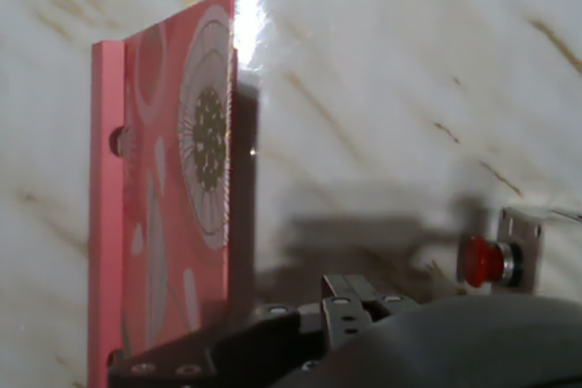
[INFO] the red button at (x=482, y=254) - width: 1.0 in
